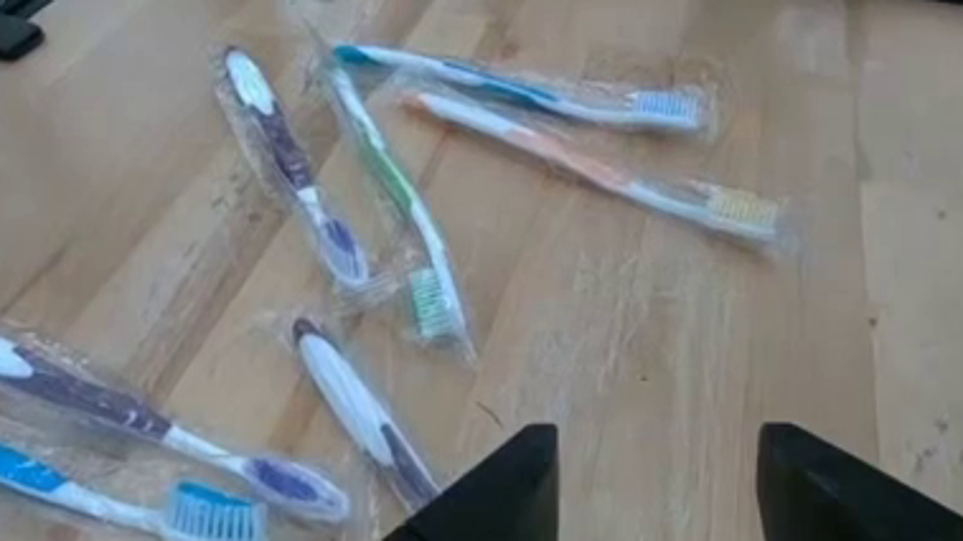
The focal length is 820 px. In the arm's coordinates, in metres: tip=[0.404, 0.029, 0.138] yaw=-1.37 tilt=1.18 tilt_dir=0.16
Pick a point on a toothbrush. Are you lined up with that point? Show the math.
Toothbrush: pixel (1, 361)
Going straight down, the gripper lands: below the image
Offset right in the image ~ -0.185 m
Offset up in the image ~ 0.111 m
Image right, in the arm's axes = (cos(yaw), sin(yaw)) = (cos(-1.37), sin(-1.37)) = (0.199, -0.980)
Image up, in the arm's axes = (-sin(yaw), cos(yaw)) = (0.980, 0.199)
Move = offset right * image right + offset up * image up = -0.185 * (0.199, -0.980) + 0.111 * (0.980, 0.199) = (0.072, 0.203) m
New position = tip + move = (0.404, 0.029) + (0.072, 0.203) = (0.476, 0.232) m
Length of the move = sqrt(0.072**2 + 0.203**2) = 0.215 m
Lined up (within 0.02 m)? 0.215 >= 0.02, so no
